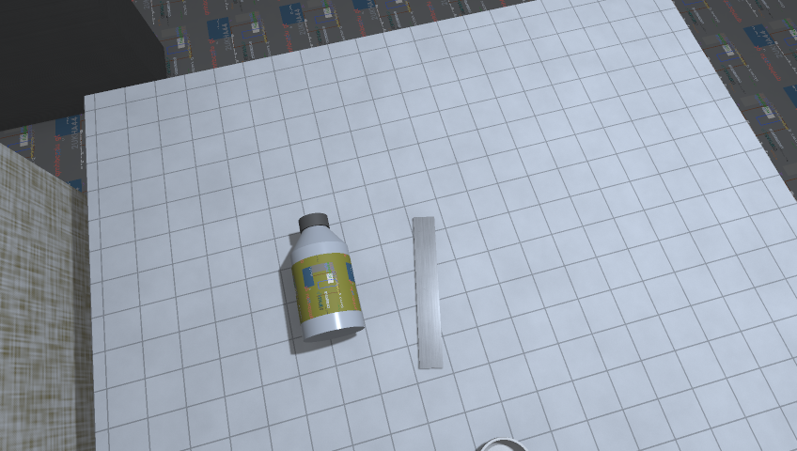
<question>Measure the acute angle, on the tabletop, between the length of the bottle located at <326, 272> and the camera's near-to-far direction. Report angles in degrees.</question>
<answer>13</answer>
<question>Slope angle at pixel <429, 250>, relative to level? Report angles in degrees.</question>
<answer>0</answer>
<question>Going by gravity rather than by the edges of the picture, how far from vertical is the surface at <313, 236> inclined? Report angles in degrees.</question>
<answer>55</answer>
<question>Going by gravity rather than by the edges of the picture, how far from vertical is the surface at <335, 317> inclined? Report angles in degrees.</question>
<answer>77</answer>
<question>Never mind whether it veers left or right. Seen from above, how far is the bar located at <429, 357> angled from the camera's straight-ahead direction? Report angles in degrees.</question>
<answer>2</answer>
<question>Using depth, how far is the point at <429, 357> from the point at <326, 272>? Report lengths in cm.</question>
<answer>13.3</answer>
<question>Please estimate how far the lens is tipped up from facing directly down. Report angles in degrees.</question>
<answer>20</answer>
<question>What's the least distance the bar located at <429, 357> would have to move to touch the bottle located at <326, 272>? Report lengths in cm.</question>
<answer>5.6</answer>
